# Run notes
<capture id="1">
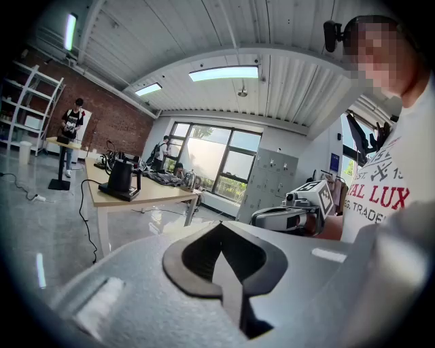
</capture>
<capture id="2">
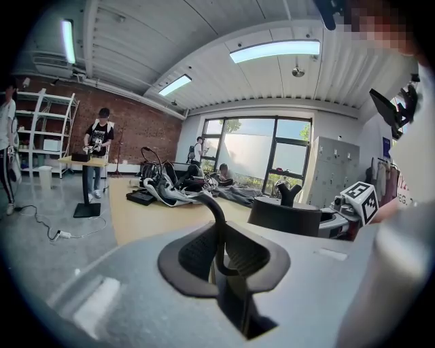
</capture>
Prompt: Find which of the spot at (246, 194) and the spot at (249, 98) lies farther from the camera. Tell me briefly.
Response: The spot at (249, 98) is more distant.

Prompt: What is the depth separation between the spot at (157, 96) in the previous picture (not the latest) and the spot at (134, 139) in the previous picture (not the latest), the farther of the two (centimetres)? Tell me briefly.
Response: Looks like 67 cm.

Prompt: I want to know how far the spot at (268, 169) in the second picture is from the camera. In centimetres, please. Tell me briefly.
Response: It's about 256 cm away.

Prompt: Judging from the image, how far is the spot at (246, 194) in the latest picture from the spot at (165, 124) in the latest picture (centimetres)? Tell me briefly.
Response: 407 cm

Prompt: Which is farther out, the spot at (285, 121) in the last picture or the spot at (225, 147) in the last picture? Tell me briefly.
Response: The spot at (225, 147) in the last picture is farther.

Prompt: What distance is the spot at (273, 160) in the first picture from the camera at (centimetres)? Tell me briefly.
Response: Depth: 200 cm.

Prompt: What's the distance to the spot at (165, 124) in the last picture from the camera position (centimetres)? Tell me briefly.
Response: Maybe 346 cm.

